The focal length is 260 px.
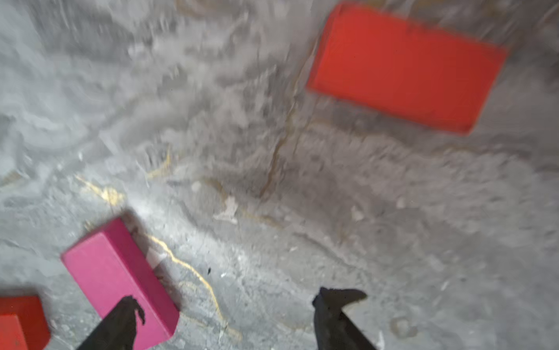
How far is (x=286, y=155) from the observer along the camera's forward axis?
0.123 meters

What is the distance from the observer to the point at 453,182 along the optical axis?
135 millimetres

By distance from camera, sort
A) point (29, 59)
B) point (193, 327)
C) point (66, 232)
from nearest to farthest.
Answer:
point (29, 59), point (66, 232), point (193, 327)

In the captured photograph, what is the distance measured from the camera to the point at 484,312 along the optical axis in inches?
6.08

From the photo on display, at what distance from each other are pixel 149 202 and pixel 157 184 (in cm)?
1.0

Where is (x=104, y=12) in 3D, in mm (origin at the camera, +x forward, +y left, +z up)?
(98, 75, 65)

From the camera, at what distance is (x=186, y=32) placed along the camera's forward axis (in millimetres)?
105

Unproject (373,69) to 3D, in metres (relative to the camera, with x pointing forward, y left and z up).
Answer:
(0.104, -0.033, 0.036)

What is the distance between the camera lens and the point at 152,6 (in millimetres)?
100

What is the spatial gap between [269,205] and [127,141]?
7.3 cm

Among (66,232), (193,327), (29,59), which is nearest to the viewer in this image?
(29,59)

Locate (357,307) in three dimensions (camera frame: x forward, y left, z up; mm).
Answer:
(147, -37, -62)

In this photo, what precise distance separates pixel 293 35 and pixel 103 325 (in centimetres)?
11.8

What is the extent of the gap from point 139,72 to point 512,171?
0.550ft

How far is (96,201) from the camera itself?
11.8 cm

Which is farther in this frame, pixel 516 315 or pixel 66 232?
pixel 516 315

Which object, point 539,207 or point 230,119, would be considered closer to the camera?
point 230,119

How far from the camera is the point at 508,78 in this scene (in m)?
0.126

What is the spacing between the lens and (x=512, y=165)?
0.446ft

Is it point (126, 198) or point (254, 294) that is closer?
point (126, 198)

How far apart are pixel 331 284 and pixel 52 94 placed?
160mm

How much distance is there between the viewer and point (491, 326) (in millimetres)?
157

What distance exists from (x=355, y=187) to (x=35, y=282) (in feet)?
0.573
